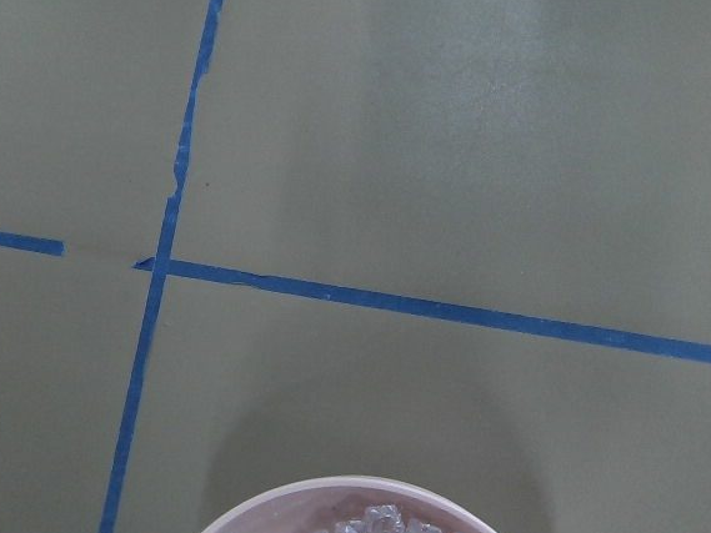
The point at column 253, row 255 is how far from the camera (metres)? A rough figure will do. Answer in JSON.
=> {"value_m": 0.37}
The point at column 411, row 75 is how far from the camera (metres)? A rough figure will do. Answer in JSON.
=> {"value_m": 0.37}
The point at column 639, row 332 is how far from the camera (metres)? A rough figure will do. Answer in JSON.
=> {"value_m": 0.33}
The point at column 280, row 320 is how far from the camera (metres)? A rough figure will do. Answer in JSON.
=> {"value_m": 0.36}
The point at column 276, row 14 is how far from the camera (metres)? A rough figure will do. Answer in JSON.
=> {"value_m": 0.39}
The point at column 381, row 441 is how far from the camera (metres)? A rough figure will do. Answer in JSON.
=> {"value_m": 0.34}
